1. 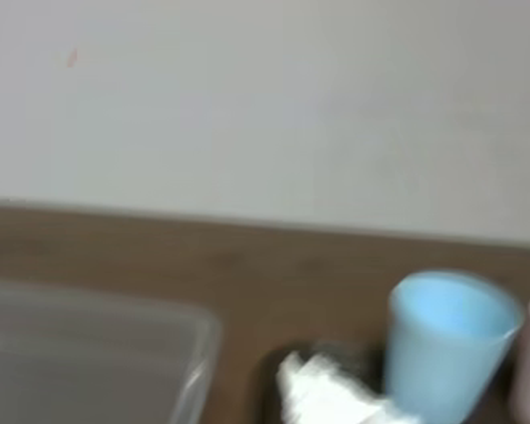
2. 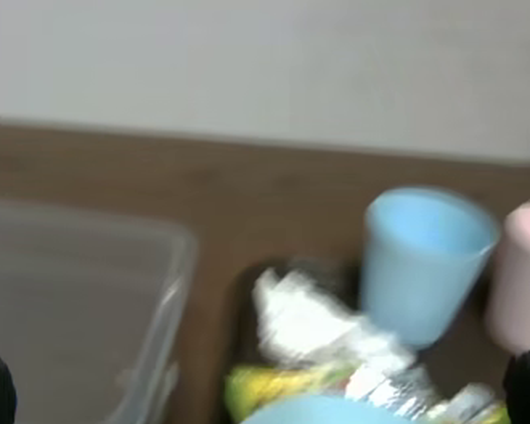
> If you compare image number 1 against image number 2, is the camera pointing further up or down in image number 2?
down
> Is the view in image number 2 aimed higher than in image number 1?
no
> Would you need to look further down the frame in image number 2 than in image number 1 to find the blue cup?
no
